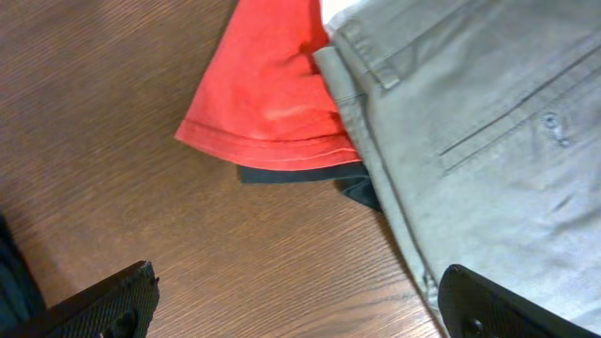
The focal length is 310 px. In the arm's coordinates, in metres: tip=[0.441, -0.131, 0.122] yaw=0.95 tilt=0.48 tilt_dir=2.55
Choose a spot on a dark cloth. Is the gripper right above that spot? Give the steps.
Dark cloth: at (349, 174)
Going straight down, the gripper lands at: (300, 223)
Offset right in the image ≈ 0.034 m
Offset up in the image ≈ 0.037 m
Image right, in the arm's axes = (cos(yaw), sin(yaw)) = (cos(0.95), sin(0.95)) = (0.582, 0.813)
Image up, in the arm's axes = (-sin(yaw), cos(yaw)) = (-0.813, 0.582)
Move = offset right × image right + offset up × image up = 0.034 × (0.582, 0.813) + 0.037 × (-0.813, 0.582) = (-0.010, 0.049) m
Target = tip + move = (0.441, -0.131) + (-0.010, 0.049) = (0.431, -0.082) m
Length of the move = √((-0.010)² + 0.049²) = 0.050 m
Lined up (within 0.02 m)? 0.050 ≥ 0.02, so no
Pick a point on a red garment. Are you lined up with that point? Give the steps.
Red garment: at (261, 121)
Going straight down, the gripper lands at: (300, 223)
Offset right in the image ≈ -0.029 m
Offset up in the image ≈ 0.074 m
Image right, in the arm's axes = (cos(yaw), sin(yaw)) = (cos(0.95), sin(0.95)) = (0.582, 0.813)
Image up, in the arm's axes = (-sin(yaw), cos(yaw)) = (-0.813, 0.582)
Move = offset right × image right + offset up × image up = -0.029 × (0.582, 0.813) + 0.074 × (-0.813, 0.582) = (-0.077, 0.019) m
Target = tip + move = (0.441, -0.131) + (-0.077, 0.019) = (0.364, -0.112) m
Length of the move = √((-0.077)² + 0.019²) = 0.079 m
Lined up (within 0.02 m)? 0.079 ≥ 0.02, so no
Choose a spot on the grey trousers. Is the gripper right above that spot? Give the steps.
Grey trousers: at (462, 76)
Going straight down, the gripper lands at: (300, 223)
Offset right in the image ≈ 0.099 m
Offset up in the image ≈ 0.097 m
Image right, in the arm's axes = (cos(yaw), sin(yaw)) = (cos(0.95), sin(0.95)) = (0.582, 0.813)
Image up, in the arm's axes = (-sin(yaw), cos(yaw)) = (-0.813, 0.582)
Move = offset right × image right + offset up × image up = 0.099 × (0.582, 0.813) + 0.097 × (-0.813, 0.582) = (-0.021, 0.137) m
Target = tip + move = (0.441, -0.131) + (-0.021, 0.137) = (0.420, 0.006) m
Length of the move = √((-0.021)² + 0.137²) = 0.139 m
Lined up (within 0.02 m)? 0.139 ≥ 0.02, so no
